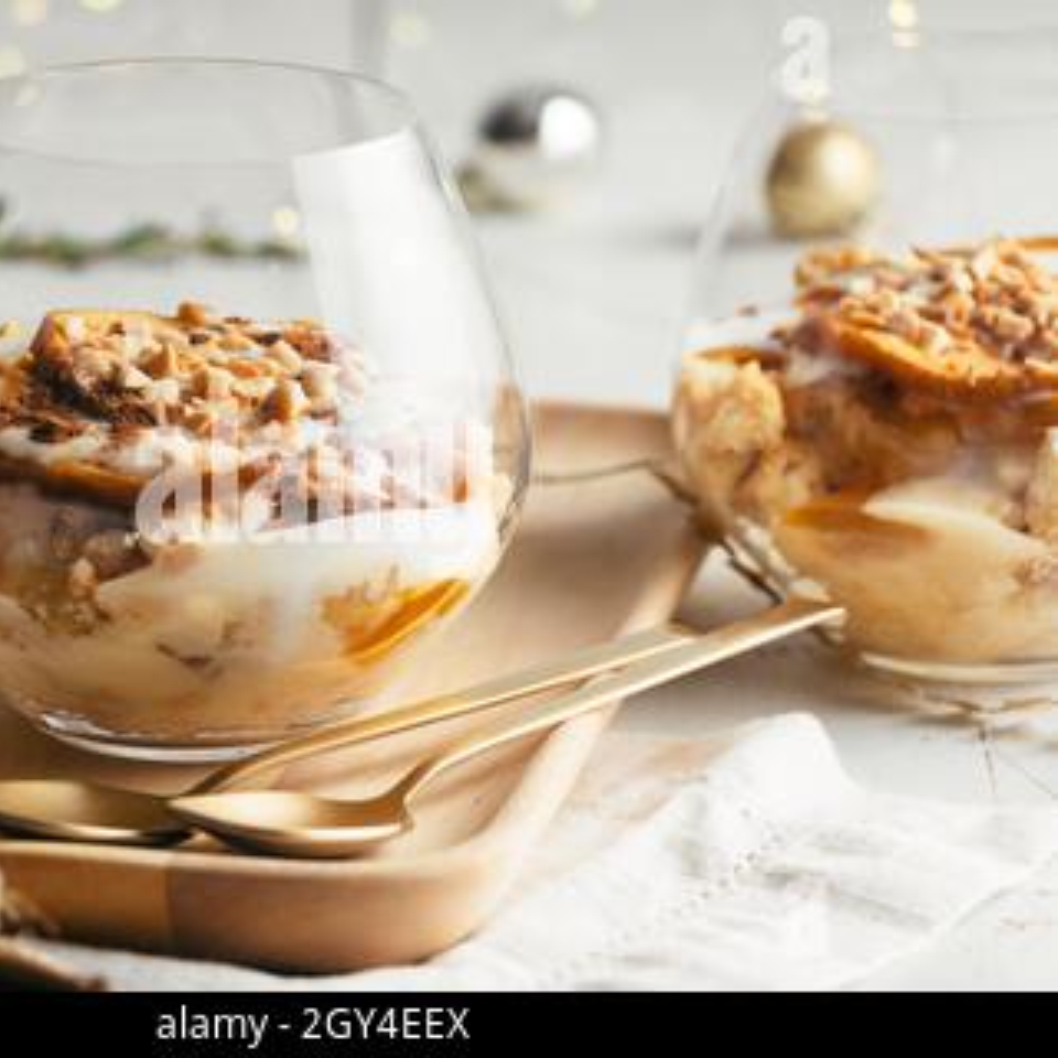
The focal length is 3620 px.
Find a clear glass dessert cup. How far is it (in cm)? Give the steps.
Location: (190, 398)
Opposite edges: (157, 61), (216, 755)
Apparent span = sqrt((216 - 157)**2 + (755 - 61)**2) = 697 px
Physical span ~ 10.6 cm
Depth = focal length * physical span / apparent span = 3620 * 10.6 / 697 = 55.1 cm
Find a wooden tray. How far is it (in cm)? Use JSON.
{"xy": [206, 894], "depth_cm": 51.3}
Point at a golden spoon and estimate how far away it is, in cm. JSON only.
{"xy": [170, 828], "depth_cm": 53.0}
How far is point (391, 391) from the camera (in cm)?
54.6
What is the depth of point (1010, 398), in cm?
58.6
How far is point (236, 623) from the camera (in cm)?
53.7
